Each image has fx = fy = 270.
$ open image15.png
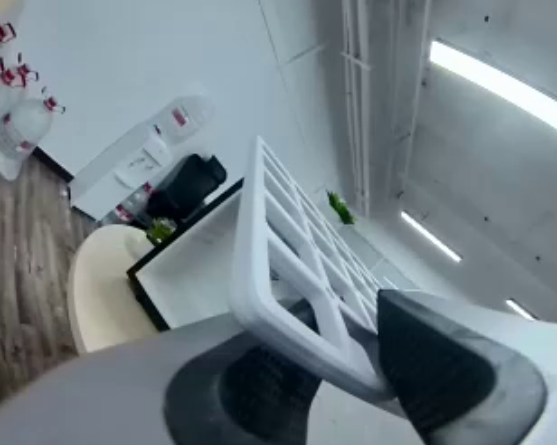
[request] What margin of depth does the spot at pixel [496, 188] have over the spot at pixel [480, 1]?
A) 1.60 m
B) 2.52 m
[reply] A)
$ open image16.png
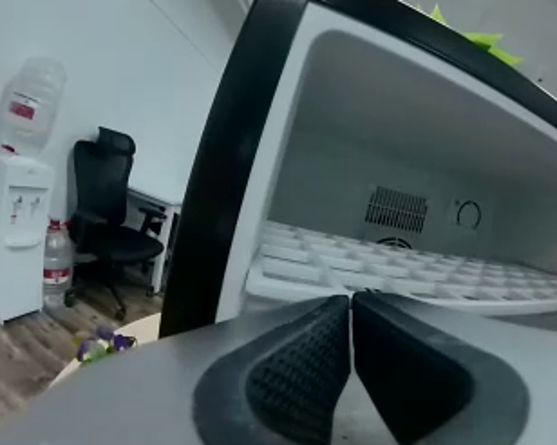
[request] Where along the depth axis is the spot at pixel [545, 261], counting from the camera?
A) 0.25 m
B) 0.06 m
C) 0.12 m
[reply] A)
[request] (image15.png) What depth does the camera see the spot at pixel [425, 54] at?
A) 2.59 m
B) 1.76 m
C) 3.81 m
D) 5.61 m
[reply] B)
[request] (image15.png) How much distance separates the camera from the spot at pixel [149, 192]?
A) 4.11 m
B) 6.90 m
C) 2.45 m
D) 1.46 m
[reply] C)
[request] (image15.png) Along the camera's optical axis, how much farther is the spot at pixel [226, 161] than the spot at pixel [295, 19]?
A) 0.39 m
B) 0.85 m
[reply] B)
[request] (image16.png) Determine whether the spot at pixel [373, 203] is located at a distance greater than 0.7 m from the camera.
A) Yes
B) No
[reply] B)
